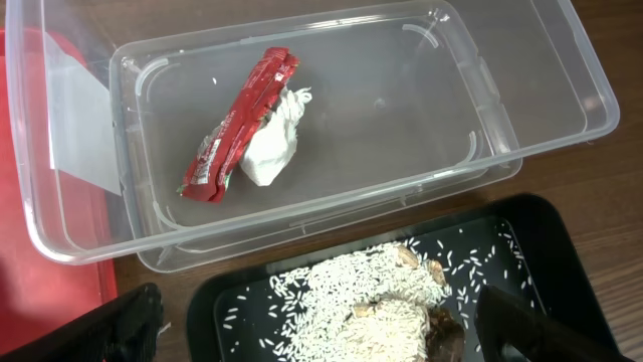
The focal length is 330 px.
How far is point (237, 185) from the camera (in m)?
0.250
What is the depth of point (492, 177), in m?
0.278
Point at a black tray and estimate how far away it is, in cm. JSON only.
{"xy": [518, 222], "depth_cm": 26.2}
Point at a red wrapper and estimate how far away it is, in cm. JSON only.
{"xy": [222, 149], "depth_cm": 21.4}
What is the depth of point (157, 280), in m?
0.226
